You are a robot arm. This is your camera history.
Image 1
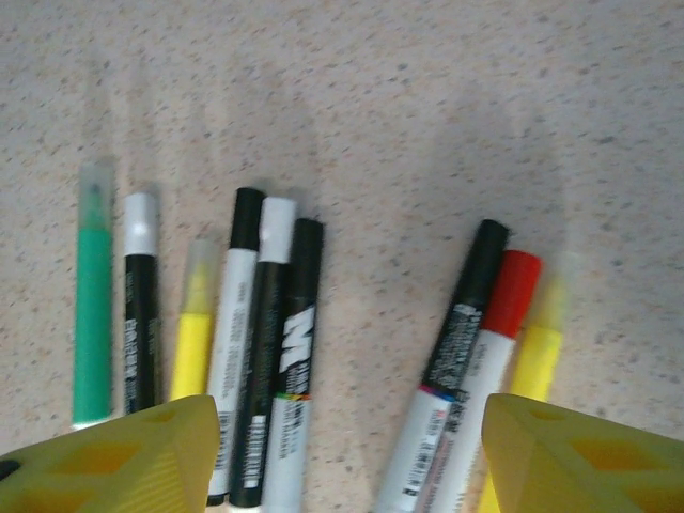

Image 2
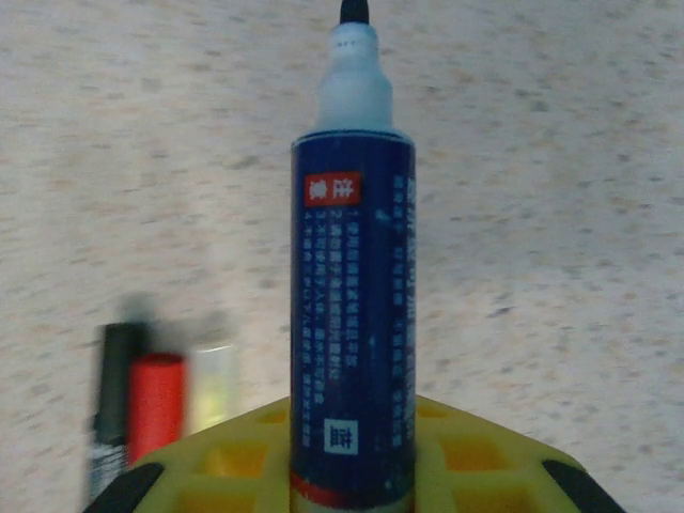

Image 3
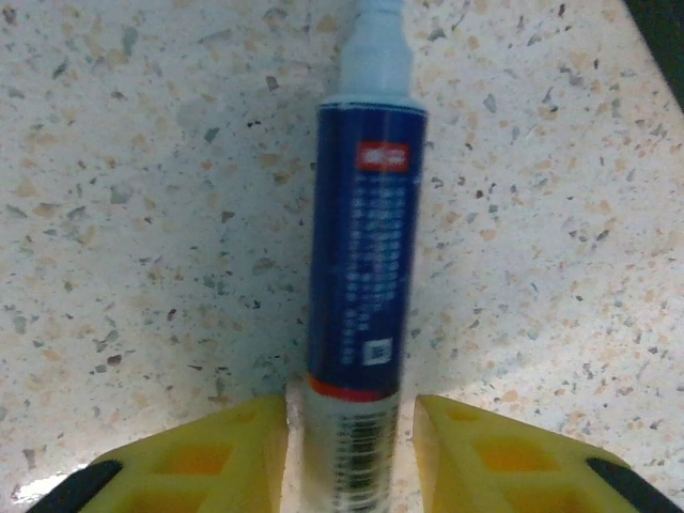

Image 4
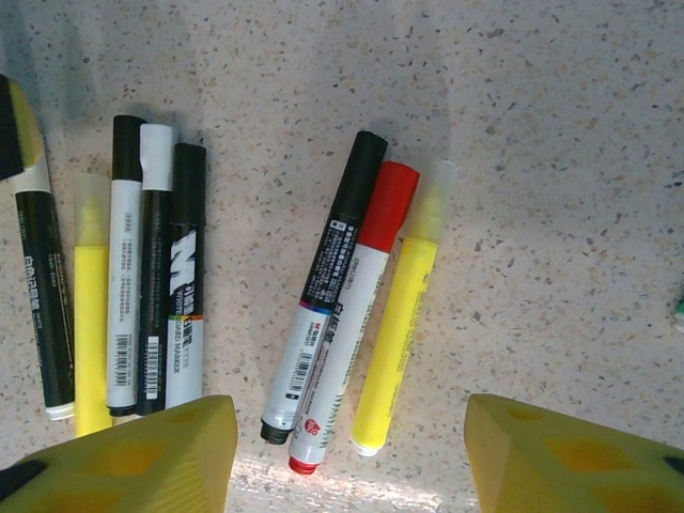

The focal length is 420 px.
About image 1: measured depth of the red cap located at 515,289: 18 centimetres
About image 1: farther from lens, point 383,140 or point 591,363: point 383,140
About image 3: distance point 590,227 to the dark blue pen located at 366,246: 6 centimetres
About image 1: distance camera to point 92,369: 20 centimetres
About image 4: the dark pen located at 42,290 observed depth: 20 centimetres
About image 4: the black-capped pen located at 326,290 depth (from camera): 18 centimetres
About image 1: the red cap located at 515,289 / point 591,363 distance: 5 centimetres
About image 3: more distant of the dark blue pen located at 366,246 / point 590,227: point 590,227
